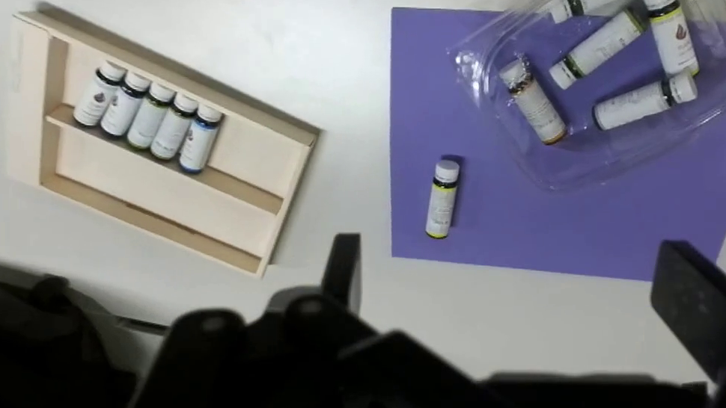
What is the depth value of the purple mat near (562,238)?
54.2 cm
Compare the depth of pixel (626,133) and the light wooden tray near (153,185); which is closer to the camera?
Pixel (626,133)
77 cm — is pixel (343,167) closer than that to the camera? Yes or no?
Yes
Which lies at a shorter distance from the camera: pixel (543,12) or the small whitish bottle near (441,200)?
Pixel (543,12)
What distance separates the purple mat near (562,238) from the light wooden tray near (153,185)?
43.1 cm
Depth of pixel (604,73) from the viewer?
45.0 cm
